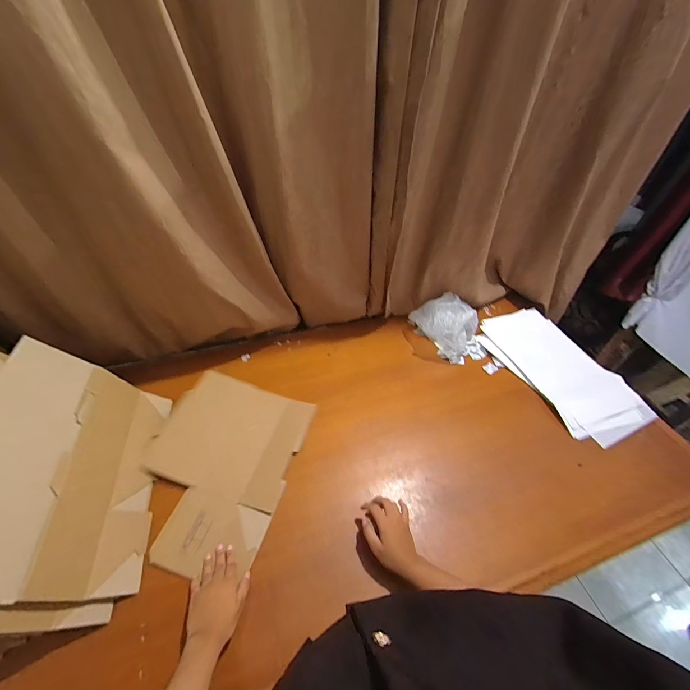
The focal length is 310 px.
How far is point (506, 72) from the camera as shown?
0.57m

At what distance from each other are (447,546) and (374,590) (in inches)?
6.05

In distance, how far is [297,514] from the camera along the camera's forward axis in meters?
0.63

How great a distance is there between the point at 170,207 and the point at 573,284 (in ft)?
3.70

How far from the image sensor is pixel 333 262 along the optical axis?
0.81m

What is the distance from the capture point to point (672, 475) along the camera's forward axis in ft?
2.15

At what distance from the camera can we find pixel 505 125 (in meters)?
0.62

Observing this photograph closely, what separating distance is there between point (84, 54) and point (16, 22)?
61 millimetres

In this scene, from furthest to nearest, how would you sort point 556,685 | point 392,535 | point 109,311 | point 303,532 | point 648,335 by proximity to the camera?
point 648,335
point 109,311
point 303,532
point 392,535
point 556,685

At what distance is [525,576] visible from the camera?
0.55 meters

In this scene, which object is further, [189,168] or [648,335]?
[648,335]

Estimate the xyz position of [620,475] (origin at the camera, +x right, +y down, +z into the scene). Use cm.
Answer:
(59.0, 27.9, 66.9)

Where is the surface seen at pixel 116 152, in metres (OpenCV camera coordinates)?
(-0.345, -0.292, 0.474)

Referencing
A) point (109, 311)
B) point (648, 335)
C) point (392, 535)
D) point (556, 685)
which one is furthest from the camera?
point (648, 335)

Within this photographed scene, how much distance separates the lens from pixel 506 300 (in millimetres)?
1090

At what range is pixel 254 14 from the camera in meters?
0.43

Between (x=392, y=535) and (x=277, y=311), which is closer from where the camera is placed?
(x=392, y=535)

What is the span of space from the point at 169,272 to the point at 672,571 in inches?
72.59

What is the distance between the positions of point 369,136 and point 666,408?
1.74 m

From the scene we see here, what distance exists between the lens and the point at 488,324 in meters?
1.11

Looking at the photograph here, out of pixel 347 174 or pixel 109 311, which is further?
pixel 109 311

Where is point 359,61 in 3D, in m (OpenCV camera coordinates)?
(0.023, -0.464, 0.512)

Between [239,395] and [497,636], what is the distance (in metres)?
0.70
